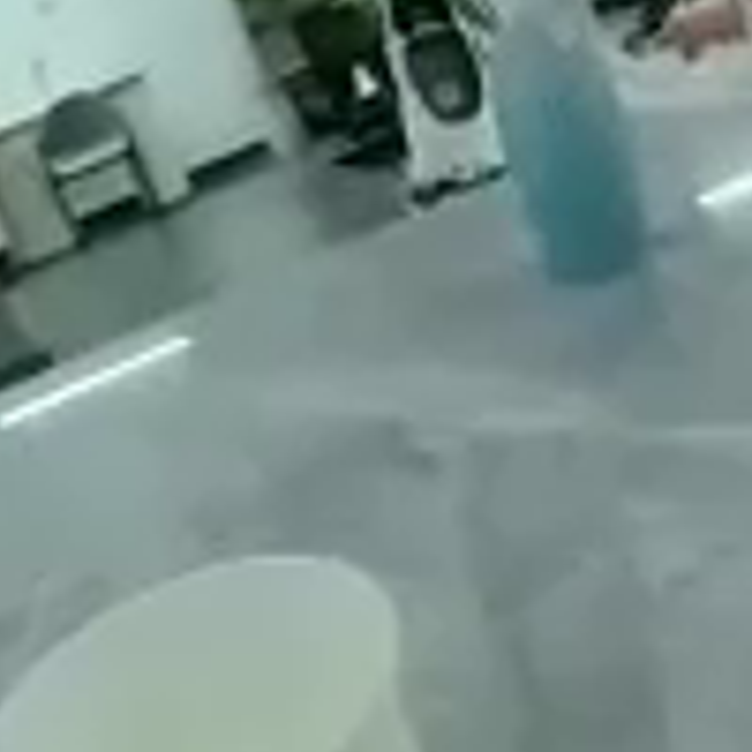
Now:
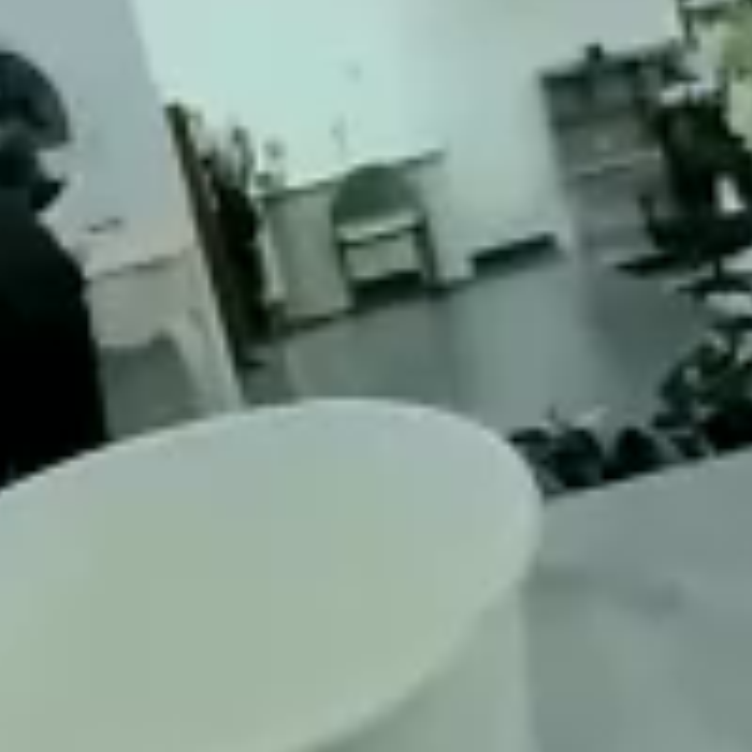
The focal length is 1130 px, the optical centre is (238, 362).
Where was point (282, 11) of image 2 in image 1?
out of view
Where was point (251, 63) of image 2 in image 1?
out of view
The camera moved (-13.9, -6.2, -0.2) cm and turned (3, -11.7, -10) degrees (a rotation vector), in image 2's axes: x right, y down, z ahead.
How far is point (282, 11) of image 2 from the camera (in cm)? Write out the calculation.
Match in image 1: out of view, so can't triangulate
Depth ≈ 559.6 cm
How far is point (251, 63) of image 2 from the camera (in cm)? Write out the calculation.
Match in image 1: out of view, so can't triangulate
Depth ≈ 562.6 cm
